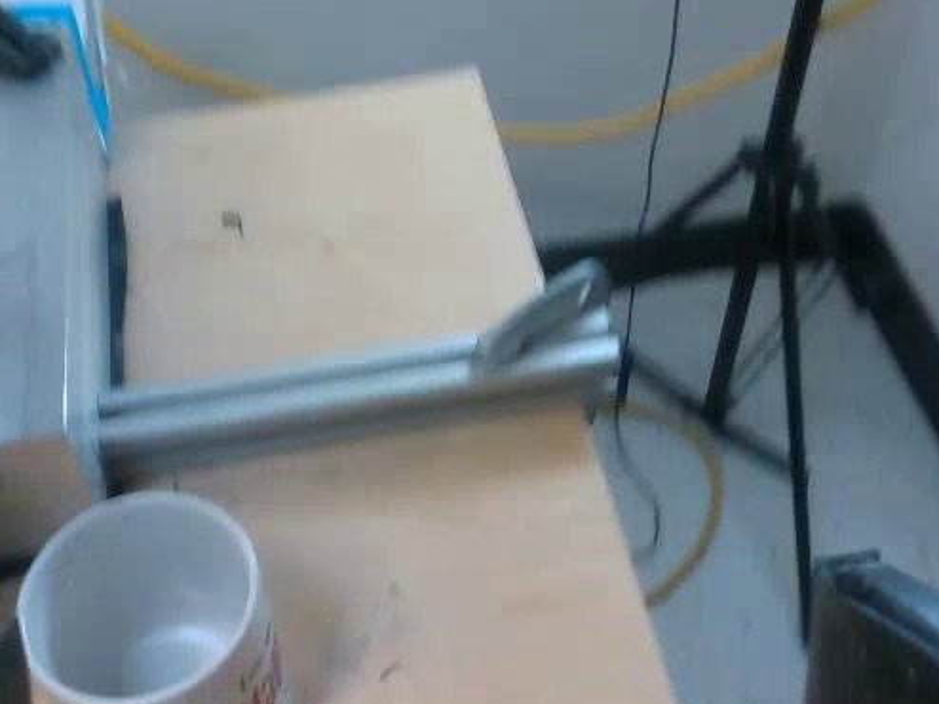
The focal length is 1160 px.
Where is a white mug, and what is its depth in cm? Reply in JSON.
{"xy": [147, 632], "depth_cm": 44.7}
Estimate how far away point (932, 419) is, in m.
1.42
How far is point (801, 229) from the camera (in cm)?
143.2
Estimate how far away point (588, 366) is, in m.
0.52
